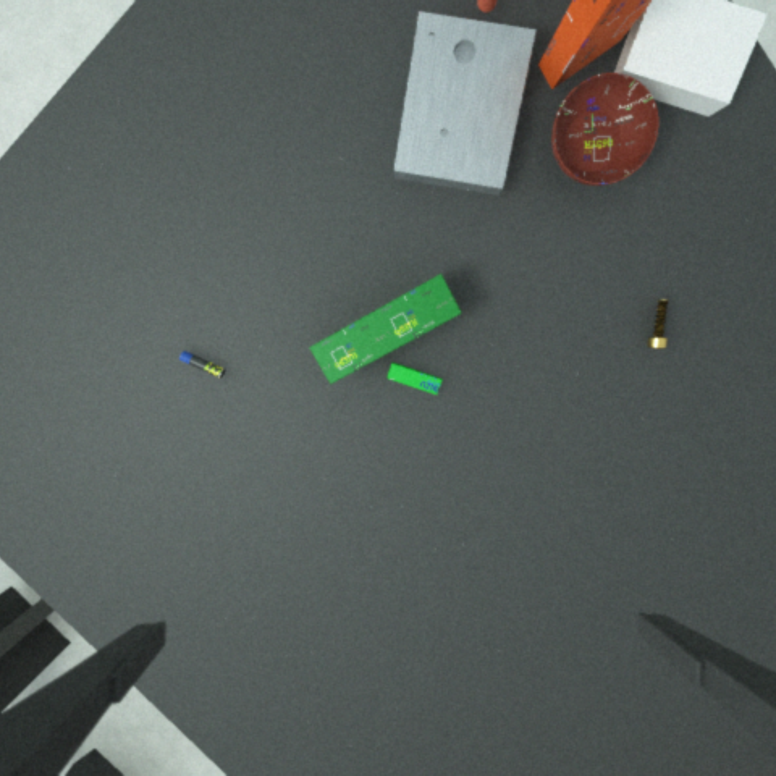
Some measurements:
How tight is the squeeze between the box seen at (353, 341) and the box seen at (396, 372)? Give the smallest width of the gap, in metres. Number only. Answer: 0.013
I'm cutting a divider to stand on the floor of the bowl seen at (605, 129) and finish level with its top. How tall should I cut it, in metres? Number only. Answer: 0.026
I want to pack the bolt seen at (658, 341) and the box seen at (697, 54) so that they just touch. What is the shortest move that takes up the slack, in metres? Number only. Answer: 0.155
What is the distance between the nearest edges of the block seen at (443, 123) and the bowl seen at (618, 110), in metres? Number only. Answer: 0.029
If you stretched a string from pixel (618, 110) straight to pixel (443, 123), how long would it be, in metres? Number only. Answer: 0.149
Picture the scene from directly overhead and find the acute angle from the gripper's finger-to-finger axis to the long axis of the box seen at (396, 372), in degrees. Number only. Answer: 17
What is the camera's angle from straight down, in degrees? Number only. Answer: 12
